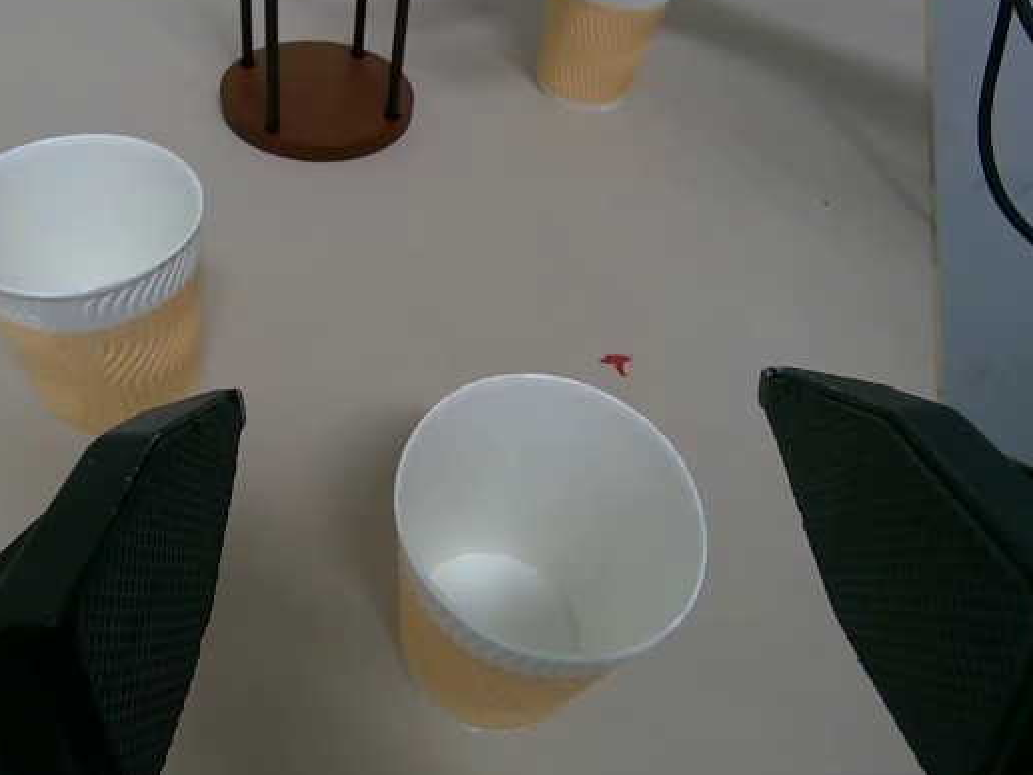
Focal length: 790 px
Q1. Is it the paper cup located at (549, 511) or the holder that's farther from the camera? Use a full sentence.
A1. Given the paper cup located at (549, 511) and the holder, the farther one from the lens is the holder.

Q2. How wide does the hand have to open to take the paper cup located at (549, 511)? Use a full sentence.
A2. The width across the paper cup located at (549, 511) works out to 71 millimeters.

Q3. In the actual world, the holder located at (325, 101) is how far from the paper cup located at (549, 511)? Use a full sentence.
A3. The distance from the holder located at (325, 101) to the paper cup located at (549, 511) is 253 millimeters.

